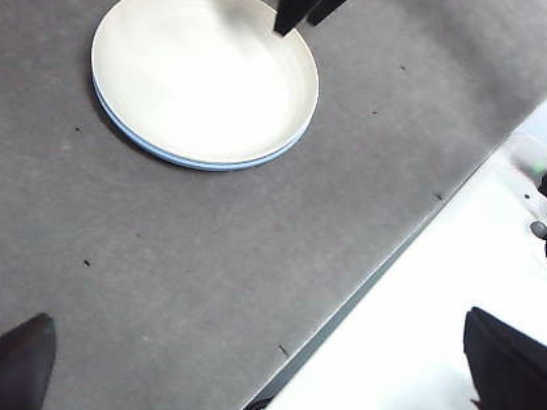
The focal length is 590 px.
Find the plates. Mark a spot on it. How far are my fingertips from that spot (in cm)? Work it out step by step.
Where the fingertips would meet: at (266, 327), depth ≈ 12.3 cm
Plates: at (201, 67), depth ≈ 55.6 cm
Forward = object depth − fingertip depth = 55.6 − 12.3 = 43.3 cm
Right of the fingertips ≈ -5.8 cm
Down from the fingertips ≈ -14.0 cm
Total distance = √(forward² + right² + down²) = √(43.3² + (-5.8)² + (-14.0)²) = 45.9 cm
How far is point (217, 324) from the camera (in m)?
0.438
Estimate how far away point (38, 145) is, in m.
0.478
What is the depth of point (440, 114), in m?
0.621
